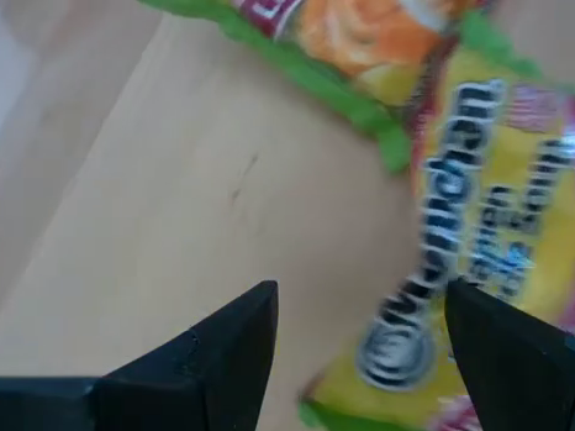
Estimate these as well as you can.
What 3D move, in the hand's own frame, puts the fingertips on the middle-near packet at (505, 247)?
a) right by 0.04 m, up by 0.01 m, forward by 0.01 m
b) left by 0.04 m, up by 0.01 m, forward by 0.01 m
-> a) right by 0.04 m, up by 0.01 m, forward by 0.01 m
